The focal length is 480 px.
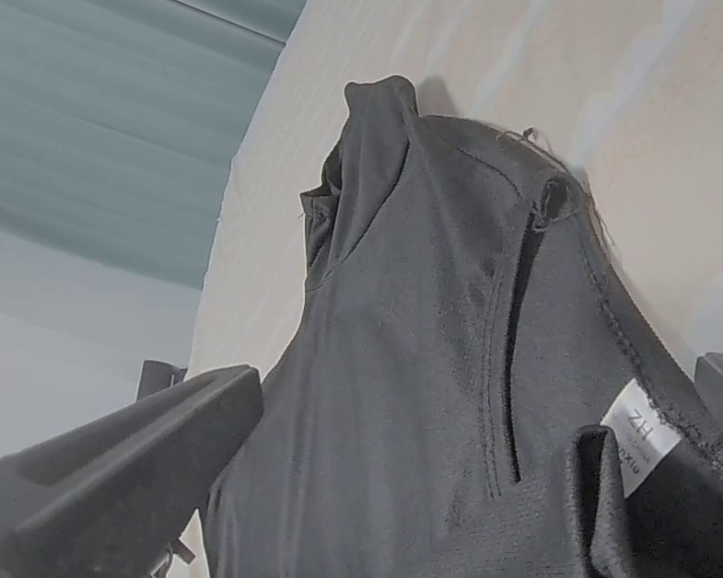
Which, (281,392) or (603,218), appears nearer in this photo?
(603,218)

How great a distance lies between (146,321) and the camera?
2570 mm

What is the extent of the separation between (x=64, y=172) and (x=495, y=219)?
2.346m

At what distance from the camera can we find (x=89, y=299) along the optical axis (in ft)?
8.067

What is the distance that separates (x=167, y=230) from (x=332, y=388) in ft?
7.511

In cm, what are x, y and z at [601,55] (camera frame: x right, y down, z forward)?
(8.4, -7.9, 13.9)

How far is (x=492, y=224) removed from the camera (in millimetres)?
176

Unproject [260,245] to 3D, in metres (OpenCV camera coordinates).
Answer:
(-0.139, -0.056, 0.669)

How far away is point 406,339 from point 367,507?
0.086 meters

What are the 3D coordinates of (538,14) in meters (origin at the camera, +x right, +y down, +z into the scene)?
(0.077, -0.119, 0.176)

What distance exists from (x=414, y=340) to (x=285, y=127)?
60.2cm

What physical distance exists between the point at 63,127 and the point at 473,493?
7.215ft

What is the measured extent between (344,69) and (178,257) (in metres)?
2.267

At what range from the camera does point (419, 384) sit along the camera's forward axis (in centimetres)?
21.2

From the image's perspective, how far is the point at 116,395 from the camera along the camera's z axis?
7.862ft

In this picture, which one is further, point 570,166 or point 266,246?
point 266,246

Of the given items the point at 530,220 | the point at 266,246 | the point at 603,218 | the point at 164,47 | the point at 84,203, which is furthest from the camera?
the point at 84,203

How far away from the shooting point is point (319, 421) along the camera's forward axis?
1.042 ft

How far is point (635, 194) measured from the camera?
0.124 meters

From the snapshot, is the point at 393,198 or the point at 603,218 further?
the point at 393,198

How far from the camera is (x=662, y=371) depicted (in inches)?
4.17

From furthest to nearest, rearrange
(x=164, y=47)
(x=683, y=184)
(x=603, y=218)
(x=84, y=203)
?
(x=84, y=203)
(x=164, y=47)
(x=603, y=218)
(x=683, y=184)

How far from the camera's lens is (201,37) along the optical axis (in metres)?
1.504
